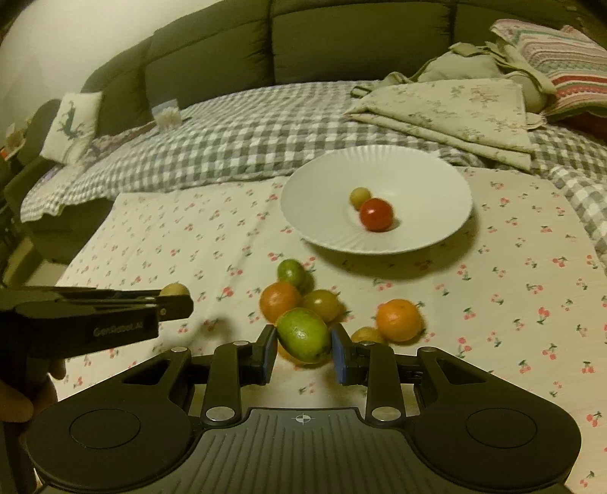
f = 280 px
Need depth of pixel (134, 112) from the camera. Give it in inches. Just the number.

36.7

Distance from camera to the plate at (311, 189): does it exceed 9.7in? Yes or no?

Yes

quick q: pixel (494, 228) farther from cam than the checked blanket at (227, 144)? Yes or no?

No

depth check: pixel (339, 174) vs pixel (449, 293), which is farther

pixel (339, 174)

